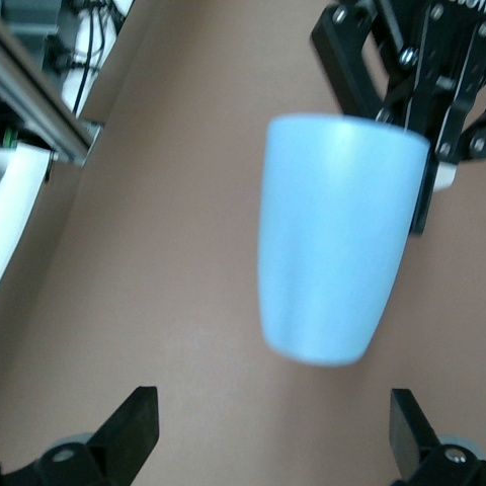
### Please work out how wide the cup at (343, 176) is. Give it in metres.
approx. 0.078 m

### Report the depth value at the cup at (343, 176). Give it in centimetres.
approx. 18.5 cm

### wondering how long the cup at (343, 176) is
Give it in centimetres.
approx. 12.8 cm

